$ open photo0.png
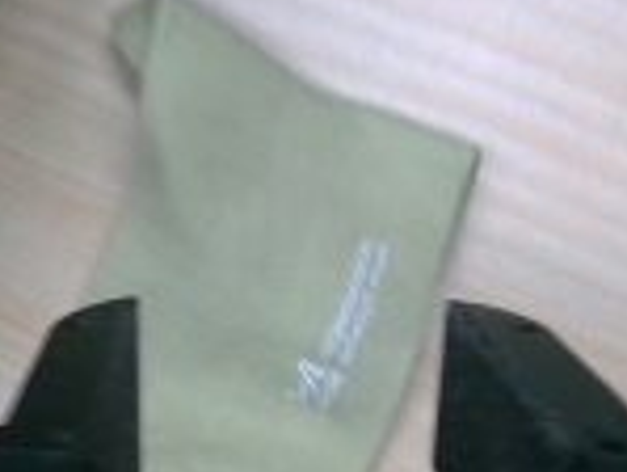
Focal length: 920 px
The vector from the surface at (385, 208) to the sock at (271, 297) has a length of 3.4 centimeters.
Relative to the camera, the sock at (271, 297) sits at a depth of 21.8 centimeters.
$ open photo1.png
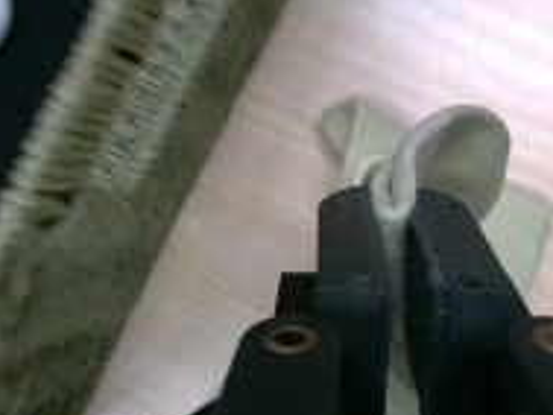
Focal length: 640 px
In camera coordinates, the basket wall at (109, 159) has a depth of 15.0 centimeters.
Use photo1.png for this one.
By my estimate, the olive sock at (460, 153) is 15.1 centimeters from the camera.
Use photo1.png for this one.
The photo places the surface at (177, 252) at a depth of 24.1 centimeters.
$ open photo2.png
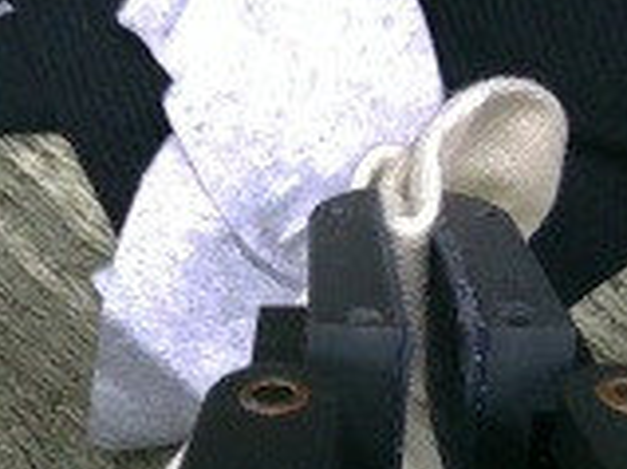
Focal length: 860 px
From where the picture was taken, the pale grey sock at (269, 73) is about 22.3 centimeters away.
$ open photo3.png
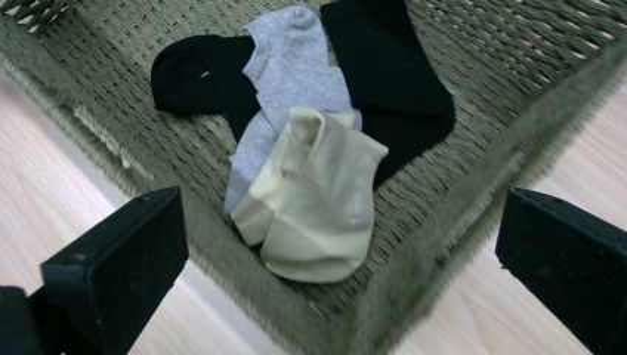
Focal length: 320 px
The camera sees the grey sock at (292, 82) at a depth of 25.7 centimeters.
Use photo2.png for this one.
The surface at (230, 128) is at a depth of 22.0 centimeters.
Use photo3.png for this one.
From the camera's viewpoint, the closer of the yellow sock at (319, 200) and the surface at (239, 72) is the yellow sock at (319, 200).
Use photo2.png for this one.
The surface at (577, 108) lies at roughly 23.4 centimeters from the camera.
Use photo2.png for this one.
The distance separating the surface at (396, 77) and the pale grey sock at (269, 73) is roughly 3.5 centimeters.
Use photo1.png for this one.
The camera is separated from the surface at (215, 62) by 18.9 centimeters.
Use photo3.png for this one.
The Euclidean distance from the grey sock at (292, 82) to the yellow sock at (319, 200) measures 9.8 centimeters.
